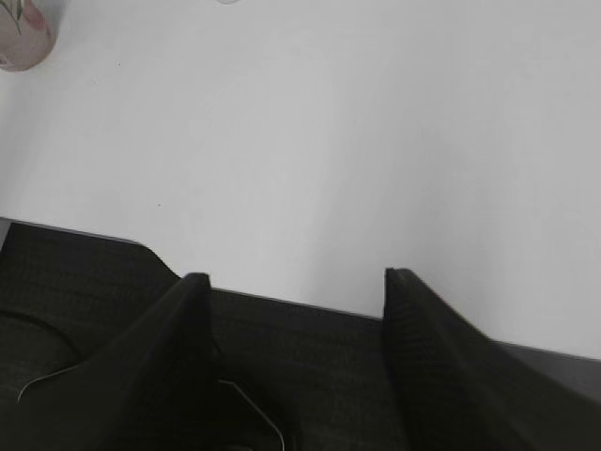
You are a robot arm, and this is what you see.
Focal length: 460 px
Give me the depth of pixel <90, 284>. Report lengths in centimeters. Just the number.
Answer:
117.7
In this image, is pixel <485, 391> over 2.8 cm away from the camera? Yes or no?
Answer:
Yes.
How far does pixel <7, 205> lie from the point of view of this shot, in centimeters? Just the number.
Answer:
38.7
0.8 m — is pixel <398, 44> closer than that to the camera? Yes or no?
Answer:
Yes.
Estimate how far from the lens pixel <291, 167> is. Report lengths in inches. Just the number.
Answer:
15.4
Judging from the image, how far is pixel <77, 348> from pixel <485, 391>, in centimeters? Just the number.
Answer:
123.9
